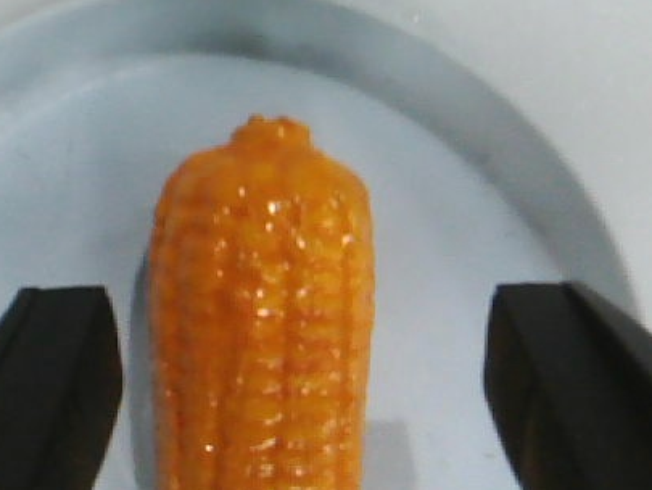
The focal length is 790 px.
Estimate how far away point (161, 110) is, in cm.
17.9
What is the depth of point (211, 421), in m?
0.136
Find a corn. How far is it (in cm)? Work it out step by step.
Pixel: (261, 257)
Edges: (152, 327), (371, 327)
Size in the image = 371 - 152 = 219 px
Physical size ~ 4.0 cm
Depth = focal length * physical size / size in the image = 790 * 4.0 / 219 = 14.4 cm
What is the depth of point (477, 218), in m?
0.183
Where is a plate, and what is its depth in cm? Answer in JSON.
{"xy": [18, 174], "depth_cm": 17.6}
